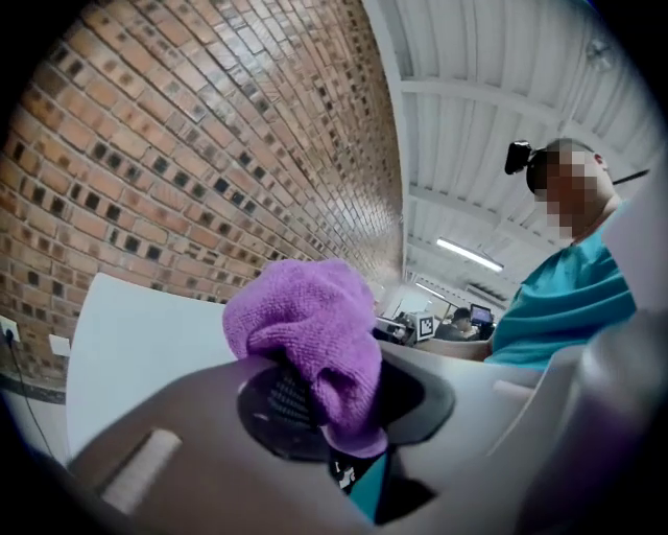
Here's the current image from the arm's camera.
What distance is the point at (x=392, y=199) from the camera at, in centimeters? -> 166.6 cm
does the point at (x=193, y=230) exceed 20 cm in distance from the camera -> Yep
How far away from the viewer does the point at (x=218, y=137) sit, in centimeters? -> 34.2 cm
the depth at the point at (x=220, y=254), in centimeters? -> 53.1 cm
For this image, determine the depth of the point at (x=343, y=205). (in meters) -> 1.018 m
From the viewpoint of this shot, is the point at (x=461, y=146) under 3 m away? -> Yep
